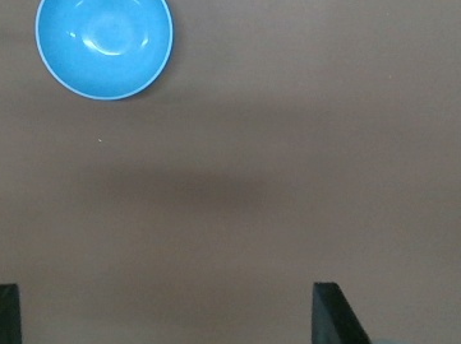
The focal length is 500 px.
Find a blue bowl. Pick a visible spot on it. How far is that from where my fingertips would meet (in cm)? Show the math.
Where the fingertips would meet: at (168, 292), depth ≈ 16.4 cm
Blue bowl: at (102, 17), depth ≈ 51.7 cm
Forward = object depth − fingertip depth = 51.7 − 16.4 = 35.3 cm
Right of the fingertips ≈ -9.1 cm
Down from the fingertips ≈ -15.6 cm
Total distance = √(forward² + right² + down²) = √(35.3² + (-9.1)² + (-15.6)²) = 39.7 cm
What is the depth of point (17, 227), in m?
0.575
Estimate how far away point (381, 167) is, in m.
0.563
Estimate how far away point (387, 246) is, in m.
0.582
